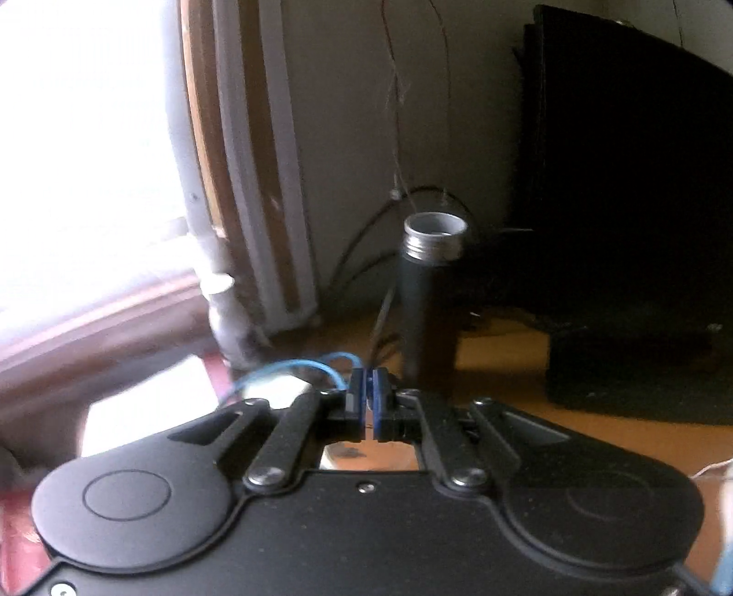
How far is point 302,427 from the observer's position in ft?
0.272

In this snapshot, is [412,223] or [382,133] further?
[382,133]

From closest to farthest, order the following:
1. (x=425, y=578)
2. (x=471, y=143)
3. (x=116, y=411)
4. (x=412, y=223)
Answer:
(x=425, y=578) < (x=412, y=223) < (x=116, y=411) < (x=471, y=143)

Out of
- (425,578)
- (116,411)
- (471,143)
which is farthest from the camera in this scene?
(471,143)

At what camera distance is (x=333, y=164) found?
0.407 m

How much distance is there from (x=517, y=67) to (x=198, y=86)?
46.8cm

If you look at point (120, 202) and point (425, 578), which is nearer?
point (425, 578)

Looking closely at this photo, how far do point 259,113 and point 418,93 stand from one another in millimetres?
210

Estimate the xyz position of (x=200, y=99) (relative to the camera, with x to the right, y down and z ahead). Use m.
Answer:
(-0.184, -0.221, 0.302)

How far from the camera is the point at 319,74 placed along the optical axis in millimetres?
338

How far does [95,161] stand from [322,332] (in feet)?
1.291

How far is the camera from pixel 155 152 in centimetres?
32.7

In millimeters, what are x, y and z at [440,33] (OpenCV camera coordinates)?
(101, -362, 359)

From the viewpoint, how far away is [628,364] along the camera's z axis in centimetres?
35.3

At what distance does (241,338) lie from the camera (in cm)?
41.5

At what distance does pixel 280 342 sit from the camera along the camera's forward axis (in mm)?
461

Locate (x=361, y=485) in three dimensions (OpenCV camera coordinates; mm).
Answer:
(-1, 37, 61)

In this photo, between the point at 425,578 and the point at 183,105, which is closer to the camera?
the point at 425,578

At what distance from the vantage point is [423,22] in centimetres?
34.3

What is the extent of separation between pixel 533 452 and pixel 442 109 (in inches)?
18.50

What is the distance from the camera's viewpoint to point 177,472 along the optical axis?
0.183ft

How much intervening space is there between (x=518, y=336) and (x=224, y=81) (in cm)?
49.8

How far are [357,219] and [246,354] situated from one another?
232 millimetres
